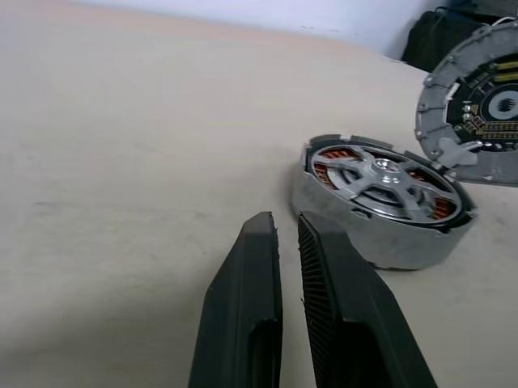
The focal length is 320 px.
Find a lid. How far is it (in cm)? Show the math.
Location: (466, 119)
Edge pixels: (466, 40), (466, 180)
Apparent size = 180 − 40 = 140 px
Real size ≈ 7.2 cm
Depth = focal length × real size ÷ apparent size = 320 × 7.2 ÷ 140 = 16.5 cm
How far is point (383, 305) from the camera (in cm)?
6.2
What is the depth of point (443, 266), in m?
0.155
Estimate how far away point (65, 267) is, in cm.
11.4
